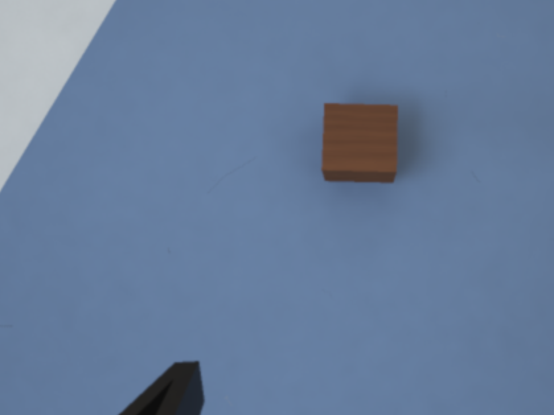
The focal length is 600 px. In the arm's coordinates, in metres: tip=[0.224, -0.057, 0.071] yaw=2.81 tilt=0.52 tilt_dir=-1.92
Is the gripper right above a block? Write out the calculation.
Block: at (360, 143)
Spot straight below the gripper: (390, 328)
Error right in the image ~ -0.009 m
Error up in the image ~ 0.066 m
Image right, in the arm's axes = (cos(yaw), sin(yaw)) = (cos(2.81), sin(2.81)) = (-0.946, 0.326)
Image up, in the arm's axes = (-sin(yaw), cos(yaw)) = (-0.326, -0.946)
Move = error right * image right + error up * image up = -0.009 * (-0.946, 0.326) + 0.066 * (-0.326, -0.946) = (-0.013, -0.065) m
Target = tip + move = (0.224, -0.057) + (-0.013, -0.065) = (0.211, -0.122) m
Length of the move = sqrt((-0.013)**2 + (-0.065)**2) = 0.066 m
Lined up (within 0.02 m)? 0.066 >= 0.02, so no
